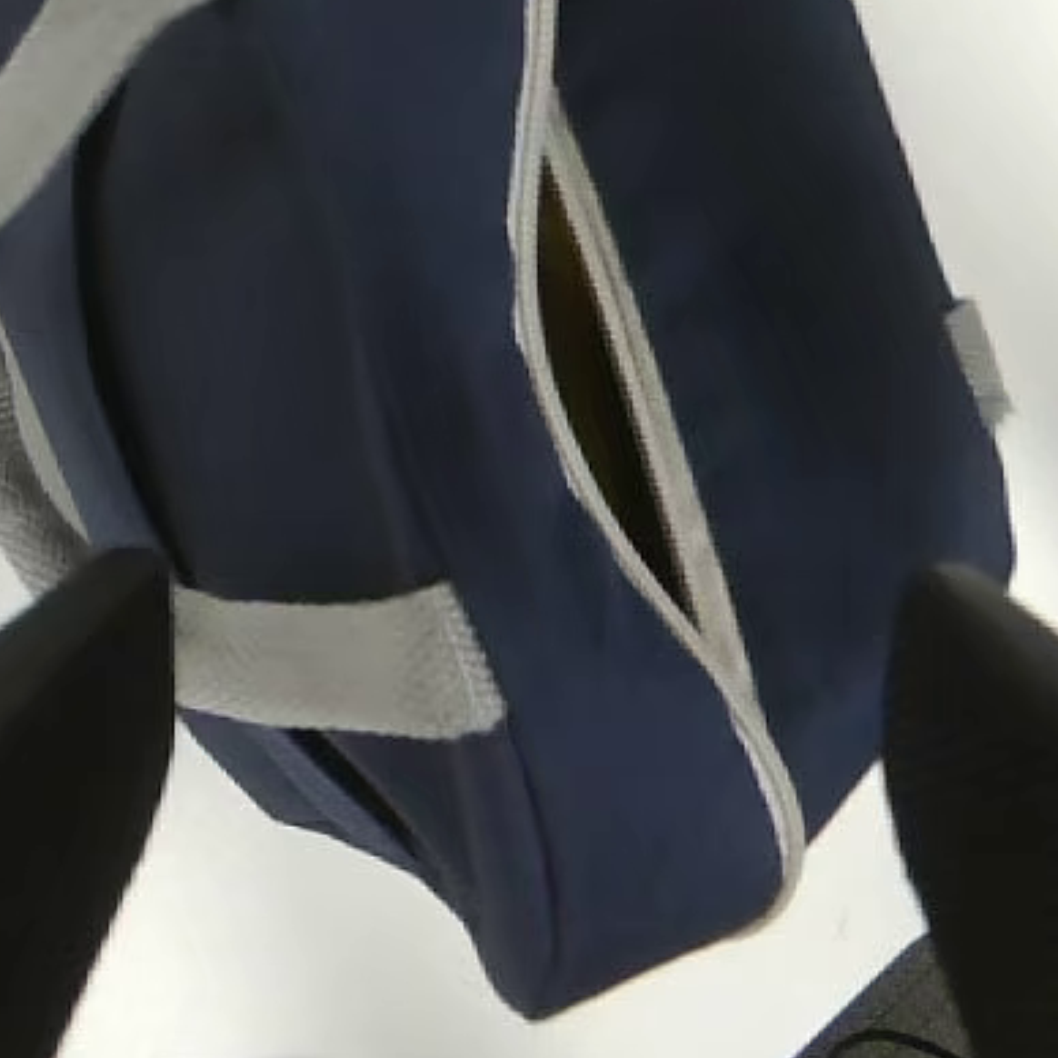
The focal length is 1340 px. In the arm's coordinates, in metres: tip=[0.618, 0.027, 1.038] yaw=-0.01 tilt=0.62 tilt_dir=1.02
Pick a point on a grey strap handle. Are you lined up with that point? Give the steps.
Grey strap handle: at (388, 663)
Where the gripper would land, going straight down: (402, 685)
Error right in the image ≈ -0.001 m
Error up in the image ≈ 0.002 m
Image right, in the arm's axes = (cos(yaw), sin(yaw)) = (cos(-0.01), sin(-0.01)) = (1.000, -0.010)
Image up, in the arm's axes = (-sin(yaw), cos(yaw)) = (0.010, 1.000)
Move = error right · image right + error up · image up = -0.001 · (1.000, -0.010) + 0.002 · (0.010, 1.000) = (-0.001, 0.002) m
Goal = tip + move = (0.618, 0.027) + (-0.001, 0.002) = (0.617, 0.029) m
Length of the move = √((-0.001)² + 0.002²) = 0.002 m
Lined up (within 0.02 m)? 0.002 < 0.02, so yes
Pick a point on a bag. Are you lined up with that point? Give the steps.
Bag: at (424, 241)
Where the gripper would land, going straight down: (402, 685)
Error right in the image ≈ -0.001 m
Error up in the image ≈ 0.054 m
Image right, in the arm's axes = (cos(yaw), sin(yaw)) = (cos(-0.01), sin(-0.01)) = (1.000, -0.010)
Image up, in the arm's axes = (-sin(yaw), cos(yaw)) = (0.010, 1.000)
Move = error right · image right + error up · image up = -0.001 · (1.000, -0.010) + 0.054 · (0.010, 1.000) = (0.000, 0.054) m
Goal = tip + move = (0.618, 0.027) + (0.000, 0.054) = (0.618, 0.081) m
Length of the move = √(0.000² + 0.054²) = 0.054 m
Lined up (within 0.02 m)? 0.054 ≥ 0.02, so no
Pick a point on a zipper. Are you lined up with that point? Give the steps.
Zipper: at (707, 633)
Where the gripper would land, going straight down: (402, 685)
Error right in the image ≈ 0.051 m
Error up in the image ≈ 0.006 m
Image right, in the arm's axes = (cos(yaw), sin(yaw)) = (cos(-0.01), sin(-0.01)) = (1.000, -0.010)
Image up, in the arm's axes = (-sin(yaw), cos(yaw)) = (0.010, 1.000)
Move = error right · image right + error up · image up = 0.051 · (1.000, -0.010) + 0.006 · (0.010, 1.000) = (0.051, 0.005) m
Goal = tip + move = (0.618, 0.027) + (0.051, 0.005) = (0.669, 0.032) m
Length of the move = √(0.051² + 0.005²) = 0.051 m
Lined up (within 0.02 m)? 0.051 ≥ 0.02, so no
